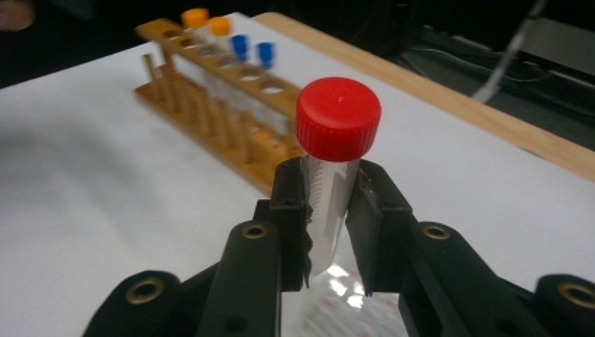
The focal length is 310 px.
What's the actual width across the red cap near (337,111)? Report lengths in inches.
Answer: 0.7 in
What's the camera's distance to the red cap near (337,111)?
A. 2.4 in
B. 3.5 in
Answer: A. 2.4 in
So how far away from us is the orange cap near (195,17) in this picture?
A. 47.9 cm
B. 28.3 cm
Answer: B. 28.3 cm
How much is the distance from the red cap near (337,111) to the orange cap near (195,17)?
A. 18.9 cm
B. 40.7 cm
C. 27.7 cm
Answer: C. 27.7 cm
